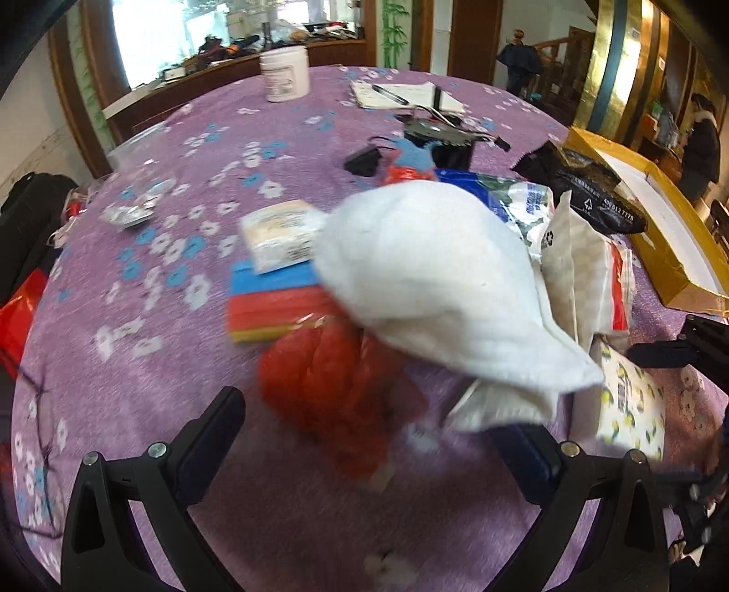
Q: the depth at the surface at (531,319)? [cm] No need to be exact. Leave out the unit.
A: 8
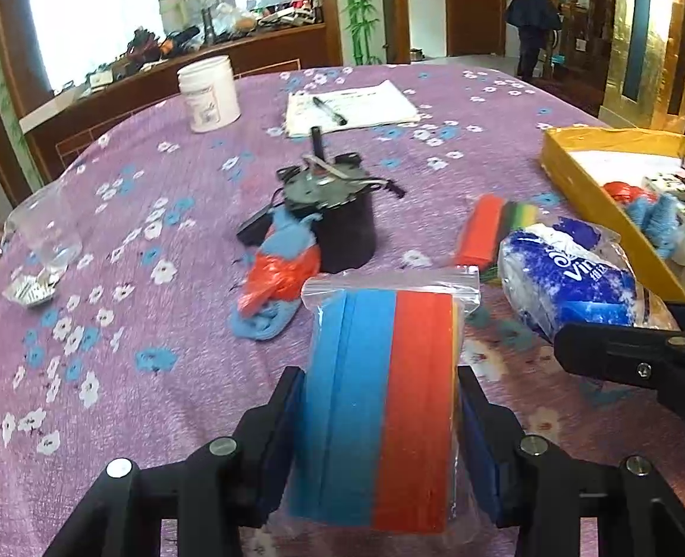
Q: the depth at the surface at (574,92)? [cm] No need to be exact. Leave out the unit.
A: 222
